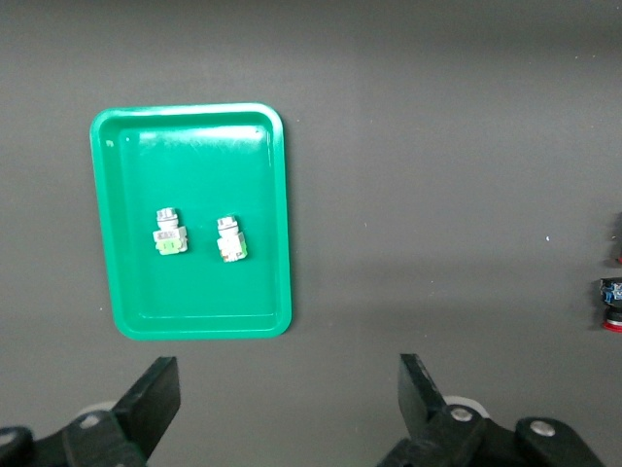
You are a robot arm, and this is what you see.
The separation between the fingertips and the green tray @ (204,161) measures 43.8 centimetres.
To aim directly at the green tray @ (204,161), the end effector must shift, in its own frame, up.
